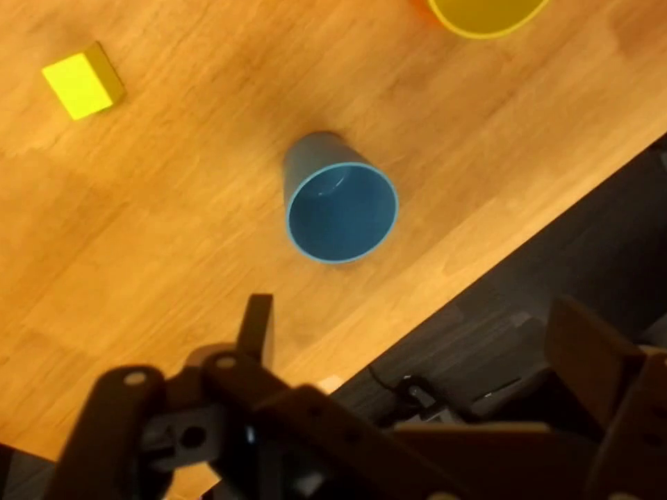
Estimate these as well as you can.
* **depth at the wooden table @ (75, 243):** 16 in
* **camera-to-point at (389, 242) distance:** 18 in
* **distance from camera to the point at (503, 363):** 68 in
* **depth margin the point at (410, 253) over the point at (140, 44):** 6 in
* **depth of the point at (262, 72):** 14 in
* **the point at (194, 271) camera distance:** 17 in
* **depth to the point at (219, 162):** 15 in
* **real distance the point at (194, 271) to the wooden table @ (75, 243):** 4 in
